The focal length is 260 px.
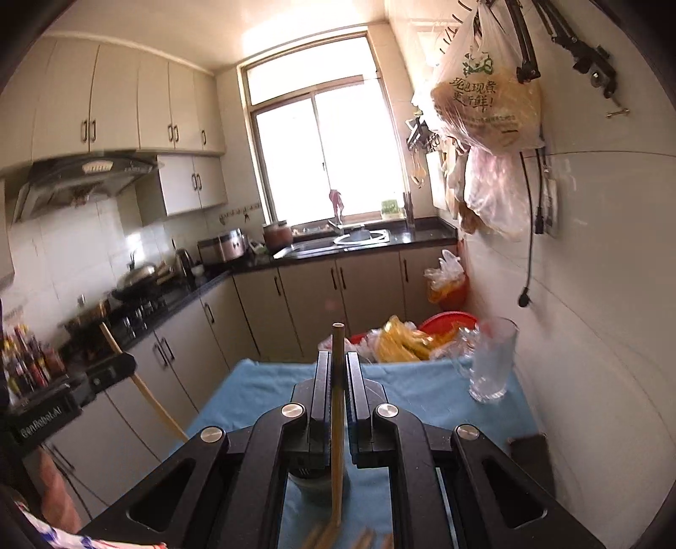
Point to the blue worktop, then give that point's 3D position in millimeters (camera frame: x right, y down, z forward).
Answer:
[423, 393], at (184, 208, 482)

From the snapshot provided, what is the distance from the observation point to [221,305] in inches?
60.70

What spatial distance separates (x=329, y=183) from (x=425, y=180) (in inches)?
29.64

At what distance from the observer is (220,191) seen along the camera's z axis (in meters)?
1.952

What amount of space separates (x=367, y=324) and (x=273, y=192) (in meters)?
1.352

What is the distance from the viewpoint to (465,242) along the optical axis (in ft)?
3.749

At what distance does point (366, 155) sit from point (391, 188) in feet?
1.082

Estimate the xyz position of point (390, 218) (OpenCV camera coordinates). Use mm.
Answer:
(431, -556, 1893)

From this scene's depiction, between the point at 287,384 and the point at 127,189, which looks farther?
the point at 127,189

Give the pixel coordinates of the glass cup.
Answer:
(492,359)

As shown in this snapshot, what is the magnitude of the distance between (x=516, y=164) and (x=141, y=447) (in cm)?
165.7

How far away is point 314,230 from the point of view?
204.8 cm

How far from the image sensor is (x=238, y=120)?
1748 millimetres

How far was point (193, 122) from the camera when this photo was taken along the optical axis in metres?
1.426

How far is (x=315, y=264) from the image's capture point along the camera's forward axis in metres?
1.532

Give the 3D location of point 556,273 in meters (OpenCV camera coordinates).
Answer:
(0.479, -0.040, 0.404)

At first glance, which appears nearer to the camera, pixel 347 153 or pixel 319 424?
pixel 319 424

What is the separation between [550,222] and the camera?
0.389 m

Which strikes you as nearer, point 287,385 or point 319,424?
point 319,424
